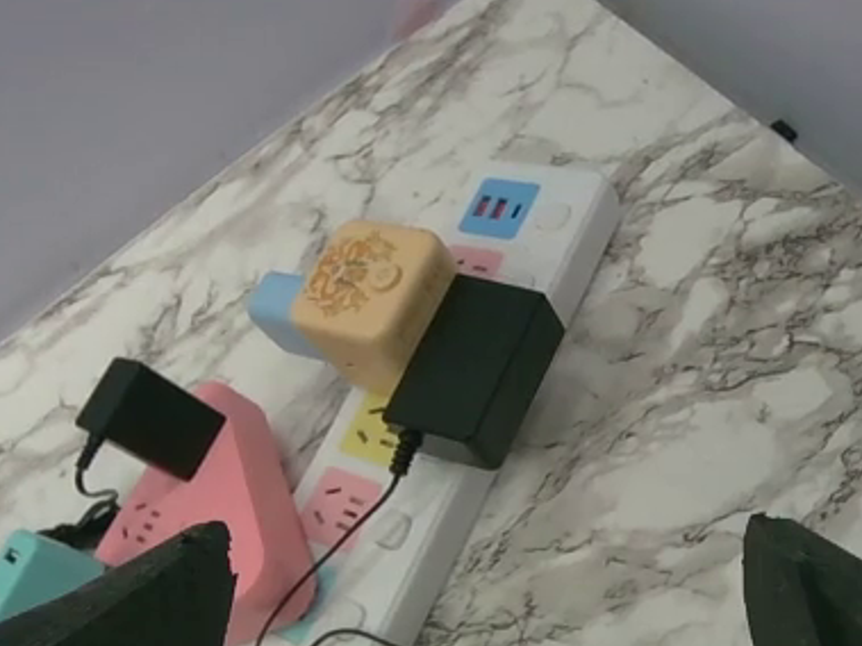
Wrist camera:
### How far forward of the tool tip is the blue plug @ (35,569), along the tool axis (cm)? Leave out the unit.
10.4

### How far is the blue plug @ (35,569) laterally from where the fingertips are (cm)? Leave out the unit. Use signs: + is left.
18.9

